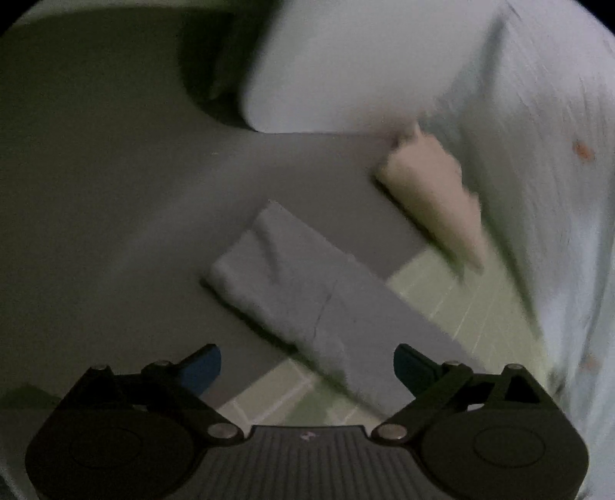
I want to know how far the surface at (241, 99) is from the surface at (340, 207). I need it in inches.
5.8
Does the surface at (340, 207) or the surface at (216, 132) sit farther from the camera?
surface at (340, 207)
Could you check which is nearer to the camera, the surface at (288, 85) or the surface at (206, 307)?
surface at (206, 307)
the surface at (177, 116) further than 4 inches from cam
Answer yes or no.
Yes.
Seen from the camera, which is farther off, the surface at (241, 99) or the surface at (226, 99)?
surface at (226, 99)
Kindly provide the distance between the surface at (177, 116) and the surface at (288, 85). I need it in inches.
4.4
